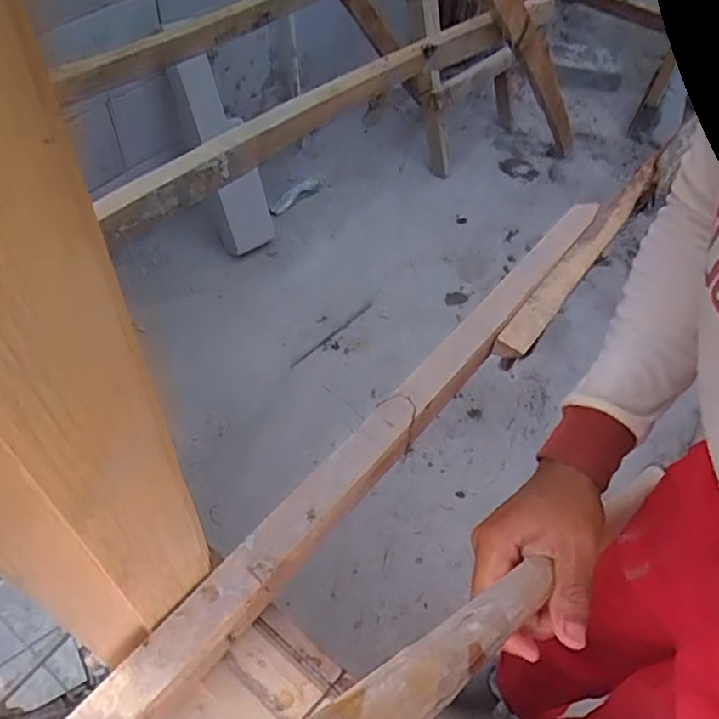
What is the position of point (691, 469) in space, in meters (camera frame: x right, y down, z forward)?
(0.339, 0.112, 0.621)

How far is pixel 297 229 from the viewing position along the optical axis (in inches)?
70.49

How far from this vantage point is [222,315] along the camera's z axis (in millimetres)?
1573

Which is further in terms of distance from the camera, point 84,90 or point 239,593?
point 84,90

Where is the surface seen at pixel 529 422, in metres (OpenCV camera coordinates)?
(0.416, 0.155, 1.491)

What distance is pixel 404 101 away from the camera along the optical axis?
2.088 metres

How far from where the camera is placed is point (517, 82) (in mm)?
2064

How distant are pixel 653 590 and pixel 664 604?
1.8 cm

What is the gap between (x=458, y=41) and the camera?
118.9cm

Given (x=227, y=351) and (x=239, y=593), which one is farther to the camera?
(x=227, y=351)

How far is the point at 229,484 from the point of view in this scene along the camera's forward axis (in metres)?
1.367

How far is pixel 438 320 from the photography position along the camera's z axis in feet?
5.525

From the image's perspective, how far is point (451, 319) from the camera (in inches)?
66.82

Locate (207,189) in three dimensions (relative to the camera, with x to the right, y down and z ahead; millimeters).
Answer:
(-213, -238, 855)

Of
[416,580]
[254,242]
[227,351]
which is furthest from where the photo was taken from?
[254,242]

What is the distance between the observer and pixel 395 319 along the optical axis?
1653 mm

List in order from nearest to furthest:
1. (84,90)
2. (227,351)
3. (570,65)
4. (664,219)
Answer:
(664,219) < (84,90) < (227,351) < (570,65)

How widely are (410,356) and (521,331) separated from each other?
2.988ft

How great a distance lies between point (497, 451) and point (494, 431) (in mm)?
51

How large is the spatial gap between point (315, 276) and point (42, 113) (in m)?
1.531

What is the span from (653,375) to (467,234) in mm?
1459

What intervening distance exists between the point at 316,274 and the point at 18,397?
4.908 ft
